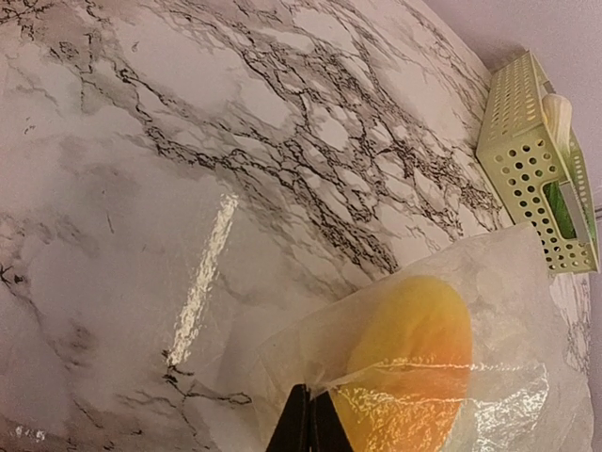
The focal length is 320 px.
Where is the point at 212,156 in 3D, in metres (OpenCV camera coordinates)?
(-0.043, -0.034, 0.138)

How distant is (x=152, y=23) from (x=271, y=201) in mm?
121

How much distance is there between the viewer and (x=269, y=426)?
0.12m

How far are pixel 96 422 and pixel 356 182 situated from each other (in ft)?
0.58

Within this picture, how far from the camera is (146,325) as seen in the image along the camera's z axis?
0.11 meters

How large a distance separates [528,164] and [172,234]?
29.7 centimetres

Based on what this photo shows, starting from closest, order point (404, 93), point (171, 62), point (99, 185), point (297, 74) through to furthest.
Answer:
point (99, 185) < point (171, 62) < point (297, 74) < point (404, 93)

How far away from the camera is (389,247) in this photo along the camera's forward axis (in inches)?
7.27

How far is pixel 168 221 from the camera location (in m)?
0.12

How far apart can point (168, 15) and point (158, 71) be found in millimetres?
45

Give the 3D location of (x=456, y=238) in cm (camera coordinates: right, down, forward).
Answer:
(11.6, 0.5, 22.8)

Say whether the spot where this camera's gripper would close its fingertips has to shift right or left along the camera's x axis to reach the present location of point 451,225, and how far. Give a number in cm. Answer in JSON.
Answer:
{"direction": "right", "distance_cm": 11.1}

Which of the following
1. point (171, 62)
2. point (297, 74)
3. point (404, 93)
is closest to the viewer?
point (171, 62)

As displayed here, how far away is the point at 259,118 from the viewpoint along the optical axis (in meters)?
0.16

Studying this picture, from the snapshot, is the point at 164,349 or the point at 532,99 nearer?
the point at 164,349

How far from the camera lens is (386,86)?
22.6 centimetres

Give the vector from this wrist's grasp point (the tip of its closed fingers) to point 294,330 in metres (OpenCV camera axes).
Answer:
(-0.006, -0.009, 0.047)

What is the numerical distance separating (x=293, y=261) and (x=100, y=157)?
0.323 ft

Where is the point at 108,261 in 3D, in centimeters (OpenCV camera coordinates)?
(-7.6, 1.1, 10.5)

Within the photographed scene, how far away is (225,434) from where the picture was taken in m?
0.11

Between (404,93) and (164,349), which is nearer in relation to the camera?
(164,349)

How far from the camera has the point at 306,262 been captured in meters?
0.15

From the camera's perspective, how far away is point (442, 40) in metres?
0.33

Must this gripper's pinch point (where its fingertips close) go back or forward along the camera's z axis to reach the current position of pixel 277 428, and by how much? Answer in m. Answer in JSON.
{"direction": "back", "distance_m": 0.026}

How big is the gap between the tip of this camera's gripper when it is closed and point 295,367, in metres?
0.04

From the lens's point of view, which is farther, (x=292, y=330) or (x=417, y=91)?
(x=417, y=91)

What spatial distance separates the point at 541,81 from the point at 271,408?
0.56m
